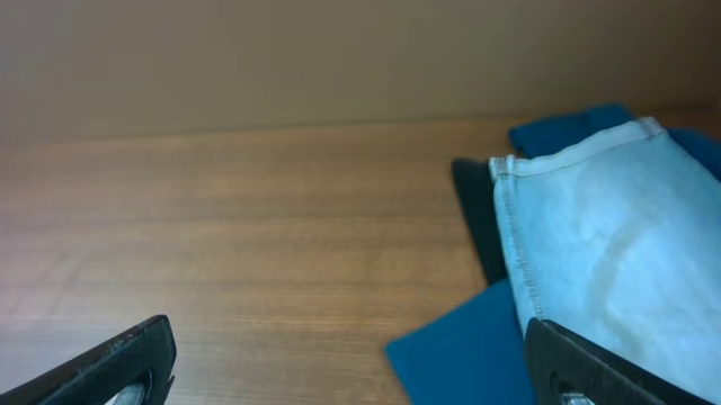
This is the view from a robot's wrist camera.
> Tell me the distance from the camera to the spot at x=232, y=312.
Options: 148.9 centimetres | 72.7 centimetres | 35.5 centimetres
35.5 centimetres
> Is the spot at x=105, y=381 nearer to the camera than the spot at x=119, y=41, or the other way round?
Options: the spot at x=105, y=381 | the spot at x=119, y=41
the spot at x=105, y=381
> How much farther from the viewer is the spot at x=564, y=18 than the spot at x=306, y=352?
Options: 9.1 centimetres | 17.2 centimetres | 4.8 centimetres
17.2 centimetres
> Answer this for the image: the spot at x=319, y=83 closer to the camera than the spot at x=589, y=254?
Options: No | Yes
No
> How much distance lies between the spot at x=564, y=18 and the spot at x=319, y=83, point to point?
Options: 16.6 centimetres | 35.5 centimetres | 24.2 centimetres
35.5 centimetres
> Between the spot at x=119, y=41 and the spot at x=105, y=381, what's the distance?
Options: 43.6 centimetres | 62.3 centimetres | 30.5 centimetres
62.3 centimetres
